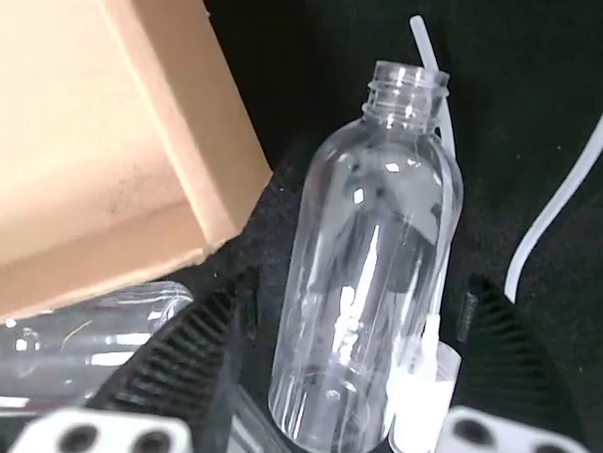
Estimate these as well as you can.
viewer distance to point (566,330) = 15.3 cm
range delta point (305,215) minus point (237,211) = 2.4 cm
point (30,154) observed depth = 15.2 cm
range to point (324,361) = 12.8 cm
sensor-to-point (572,283) distance = 14.7 cm
distance point (237,211) to point (57,125) = 8.5 cm
range to point (57,125) = 14.7 cm
